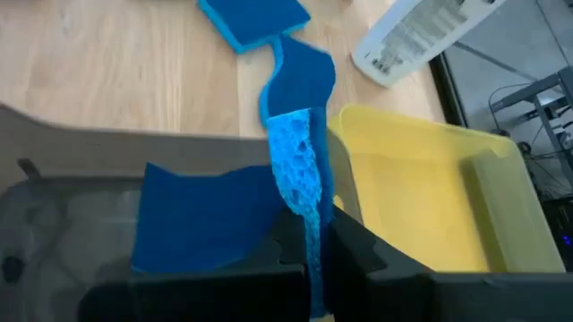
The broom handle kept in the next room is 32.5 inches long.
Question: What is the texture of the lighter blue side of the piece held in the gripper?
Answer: Mottled and bumpy, like a sponge

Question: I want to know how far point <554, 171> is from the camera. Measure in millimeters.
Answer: About 2364 millimeters.

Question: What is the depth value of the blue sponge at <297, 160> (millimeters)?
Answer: About 90 millimeters.

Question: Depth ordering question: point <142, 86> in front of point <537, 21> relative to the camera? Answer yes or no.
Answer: Yes.

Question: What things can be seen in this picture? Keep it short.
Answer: Blue cloths or sponges, a yellow tray, a grey tray, a white bottle, a wooden table and a black gripper

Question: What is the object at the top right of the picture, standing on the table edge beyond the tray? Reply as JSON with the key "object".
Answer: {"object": "white bottle"}

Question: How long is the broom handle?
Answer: The broom handle is 32.5 inches long.

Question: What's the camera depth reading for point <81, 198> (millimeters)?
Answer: About 178 millimeters.

